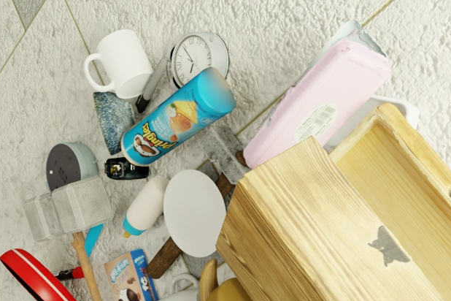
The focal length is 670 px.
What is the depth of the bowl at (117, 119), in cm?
115.6
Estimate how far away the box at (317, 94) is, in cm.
80.9
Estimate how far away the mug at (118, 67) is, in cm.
112.1
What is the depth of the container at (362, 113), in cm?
81.2
